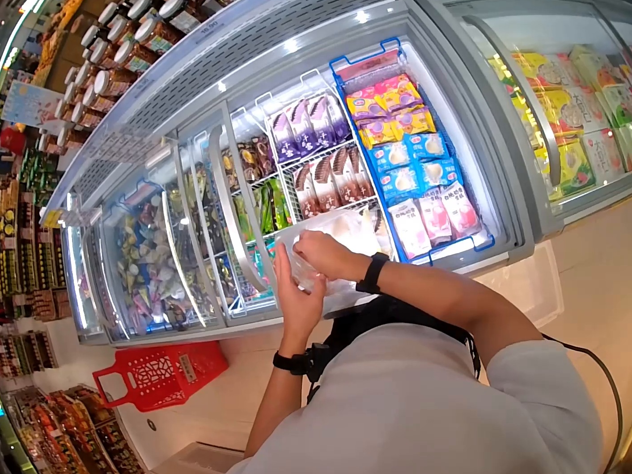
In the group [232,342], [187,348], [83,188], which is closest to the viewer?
[83,188]

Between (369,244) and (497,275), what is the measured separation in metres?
0.827

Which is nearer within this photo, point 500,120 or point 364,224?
point 500,120

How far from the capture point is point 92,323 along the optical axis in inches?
60.74

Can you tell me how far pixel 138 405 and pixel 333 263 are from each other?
1.917 m

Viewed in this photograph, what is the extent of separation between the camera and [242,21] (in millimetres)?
755

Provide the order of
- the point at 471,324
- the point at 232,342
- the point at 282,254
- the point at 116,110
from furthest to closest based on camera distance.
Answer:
the point at 232,342, the point at 116,110, the point at 282,254, the point at 471,324

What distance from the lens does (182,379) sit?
139.1 centimetres

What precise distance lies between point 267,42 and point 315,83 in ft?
0.709

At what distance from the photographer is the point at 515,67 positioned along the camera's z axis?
444 mm

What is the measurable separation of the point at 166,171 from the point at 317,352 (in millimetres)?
1006

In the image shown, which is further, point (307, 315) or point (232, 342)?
point (232, 342)

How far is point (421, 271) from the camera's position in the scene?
16.77 inches

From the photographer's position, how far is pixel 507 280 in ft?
3.692

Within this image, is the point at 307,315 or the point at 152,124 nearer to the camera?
the point at 307,315

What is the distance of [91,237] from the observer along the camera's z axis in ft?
3.852

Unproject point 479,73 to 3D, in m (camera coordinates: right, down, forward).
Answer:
(0.419, -0.418, 0.521)

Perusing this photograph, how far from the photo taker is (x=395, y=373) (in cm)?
28.9

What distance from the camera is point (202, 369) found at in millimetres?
1573

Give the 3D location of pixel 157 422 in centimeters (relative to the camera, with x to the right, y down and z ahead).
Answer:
(-184.7, 217.7, 230.6)

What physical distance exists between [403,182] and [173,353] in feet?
5.294

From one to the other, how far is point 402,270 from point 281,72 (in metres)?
0.710

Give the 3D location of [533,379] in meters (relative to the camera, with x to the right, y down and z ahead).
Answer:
(0.205, 0.129, 0.172)
